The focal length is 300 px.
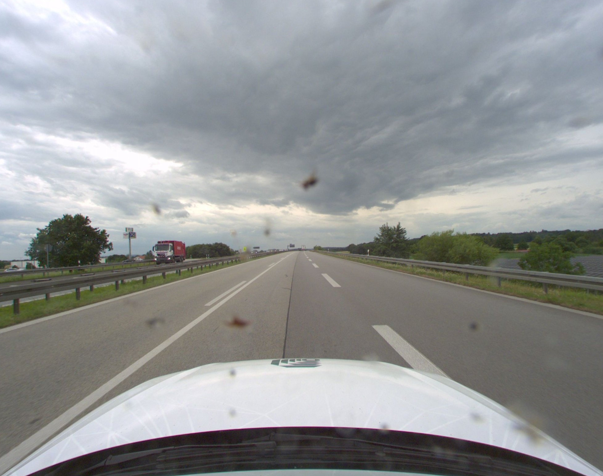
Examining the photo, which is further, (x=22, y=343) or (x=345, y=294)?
(x=345, y=294)

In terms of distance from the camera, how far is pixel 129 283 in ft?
40.4

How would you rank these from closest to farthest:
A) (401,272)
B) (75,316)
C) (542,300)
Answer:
(75,316)
(542,300)
(401,272)

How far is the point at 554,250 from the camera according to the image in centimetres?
2168

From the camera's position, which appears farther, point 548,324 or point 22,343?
point 548,324

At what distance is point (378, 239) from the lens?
45.2 metres

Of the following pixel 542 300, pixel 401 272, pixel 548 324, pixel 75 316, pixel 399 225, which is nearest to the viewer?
pixel 548 324

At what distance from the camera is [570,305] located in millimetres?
7300

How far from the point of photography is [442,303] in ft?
25.8

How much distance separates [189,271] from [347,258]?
21617mm

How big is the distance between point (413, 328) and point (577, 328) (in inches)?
112

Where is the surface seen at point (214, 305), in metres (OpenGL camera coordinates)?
(-2.30, -1.75, -7.72)

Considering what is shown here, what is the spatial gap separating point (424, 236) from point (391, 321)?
20.7 m

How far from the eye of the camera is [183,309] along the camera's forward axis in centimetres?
721

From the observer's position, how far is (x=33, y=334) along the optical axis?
5090 millimetres

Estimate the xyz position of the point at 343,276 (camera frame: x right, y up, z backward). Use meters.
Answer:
(2.17, -1.98, -15.55)

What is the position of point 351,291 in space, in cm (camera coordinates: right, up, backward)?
(167, -181, -1010)

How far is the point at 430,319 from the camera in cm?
614

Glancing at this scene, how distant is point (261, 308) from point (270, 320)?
4.50 ft

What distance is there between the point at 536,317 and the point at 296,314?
196 inches

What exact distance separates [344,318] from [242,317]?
2.17m

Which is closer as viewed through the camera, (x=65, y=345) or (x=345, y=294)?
(x=65, y=345)

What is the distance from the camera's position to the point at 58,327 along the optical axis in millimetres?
5548
